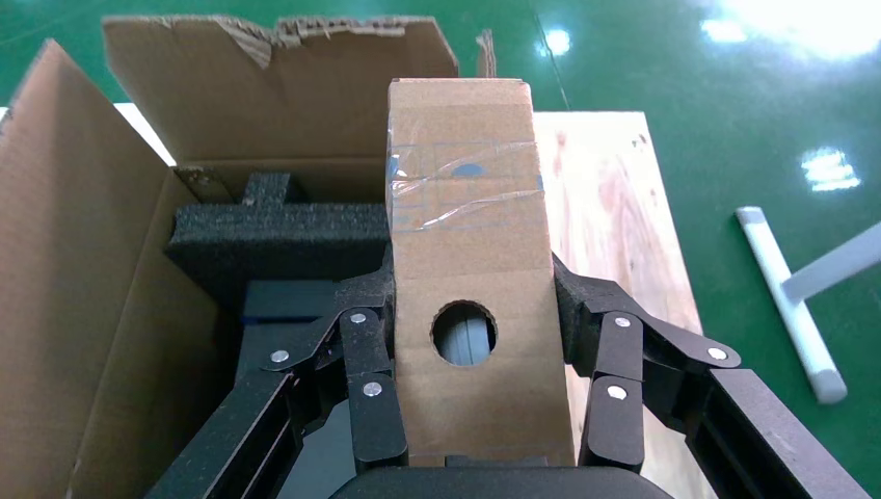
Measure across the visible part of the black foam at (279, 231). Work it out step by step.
Physical span ≈ 19.6 cm
Opposite edges: (177, 263), (375, 203)
Span in the image = √((375 - 177)² + (263 - 203)²) = 207 px
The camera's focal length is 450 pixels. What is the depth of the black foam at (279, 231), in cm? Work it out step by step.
Distance from the camera = focal length · physical span / span in the image = 450 · 19.6 / 207 = 42.6 cm
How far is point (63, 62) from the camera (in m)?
0.307
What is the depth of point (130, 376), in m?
0.365
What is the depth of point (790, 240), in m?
1.390
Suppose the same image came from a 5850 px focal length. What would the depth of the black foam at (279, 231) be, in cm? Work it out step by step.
Distance from the camera = focal length · physical span / span in the image = 5850 · 19.6 / 207 = 553.9 cm
